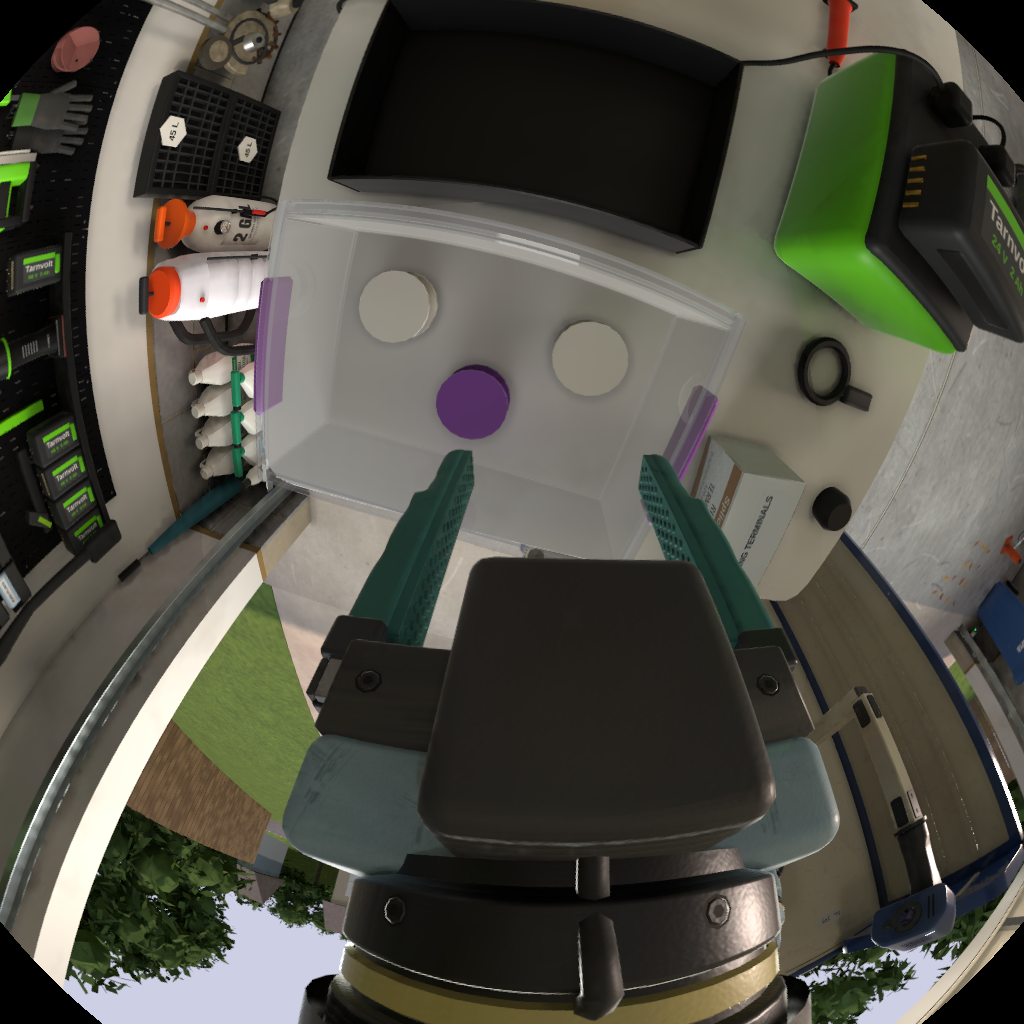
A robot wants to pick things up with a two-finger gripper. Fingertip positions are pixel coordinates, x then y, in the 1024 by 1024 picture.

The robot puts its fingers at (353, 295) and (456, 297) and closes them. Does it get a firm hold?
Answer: Yes

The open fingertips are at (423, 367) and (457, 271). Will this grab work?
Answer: No

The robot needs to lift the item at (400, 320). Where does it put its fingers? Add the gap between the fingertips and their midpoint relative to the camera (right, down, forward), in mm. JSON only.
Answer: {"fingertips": [[396, 258], [409, 352]], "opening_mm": 73, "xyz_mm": [-79, -150, 253]}

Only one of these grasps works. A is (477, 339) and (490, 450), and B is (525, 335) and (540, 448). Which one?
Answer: A

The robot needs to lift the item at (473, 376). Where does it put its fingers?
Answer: [[434, 374], [516, 421]]

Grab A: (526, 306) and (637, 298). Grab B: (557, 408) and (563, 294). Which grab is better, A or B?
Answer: B

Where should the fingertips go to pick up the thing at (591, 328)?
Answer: [[544, 379], [630, 330]]

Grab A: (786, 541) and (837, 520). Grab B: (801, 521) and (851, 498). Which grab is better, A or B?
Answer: B

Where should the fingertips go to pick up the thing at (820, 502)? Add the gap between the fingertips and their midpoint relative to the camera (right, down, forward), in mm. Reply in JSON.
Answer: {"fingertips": [[808, 526], [846, 481]], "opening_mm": 62, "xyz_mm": [315, -8, 307]}

